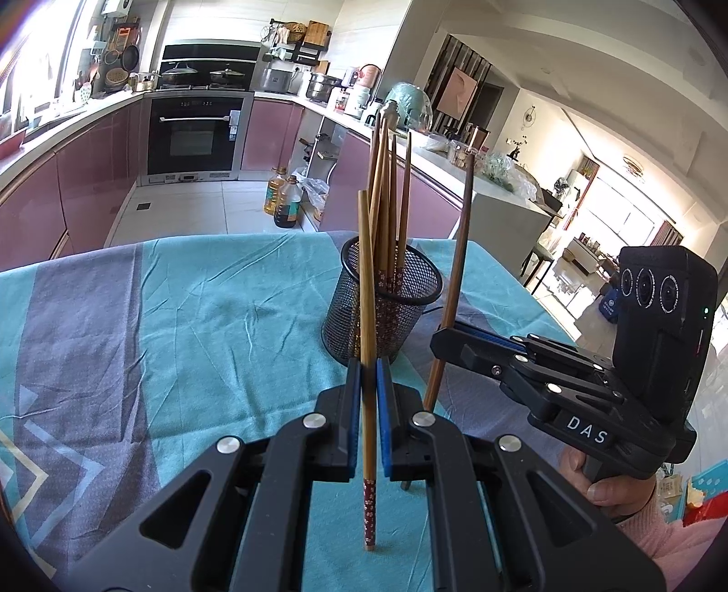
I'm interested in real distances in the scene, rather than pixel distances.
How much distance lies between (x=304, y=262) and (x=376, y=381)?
247mm

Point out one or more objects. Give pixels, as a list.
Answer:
- black mesh cup (382, 305)

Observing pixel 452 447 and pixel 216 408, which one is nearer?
pixel 452 447

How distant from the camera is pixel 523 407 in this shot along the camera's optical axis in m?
0.274

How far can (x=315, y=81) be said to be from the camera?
1.569 metres

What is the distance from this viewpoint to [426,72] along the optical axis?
2.516 metres

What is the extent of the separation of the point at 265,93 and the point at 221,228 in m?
1.177

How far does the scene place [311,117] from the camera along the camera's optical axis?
1.582 m

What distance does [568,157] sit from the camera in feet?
14.585

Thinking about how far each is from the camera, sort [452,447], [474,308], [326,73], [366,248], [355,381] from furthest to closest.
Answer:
[326,73] > [474,308] > [366,248] > [355,381] > [452,447]

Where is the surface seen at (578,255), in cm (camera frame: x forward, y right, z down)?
(357.0, 344.2, -62.7)

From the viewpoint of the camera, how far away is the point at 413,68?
1.379 meters

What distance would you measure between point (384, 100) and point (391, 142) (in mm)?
1621

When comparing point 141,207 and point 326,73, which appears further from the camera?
point 326,73

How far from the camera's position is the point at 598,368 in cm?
12.9

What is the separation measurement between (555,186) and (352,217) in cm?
564.5

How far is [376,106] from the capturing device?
1212 millimetres

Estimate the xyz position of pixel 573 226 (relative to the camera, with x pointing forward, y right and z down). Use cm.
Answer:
(436.6, 415.2, -135.6)
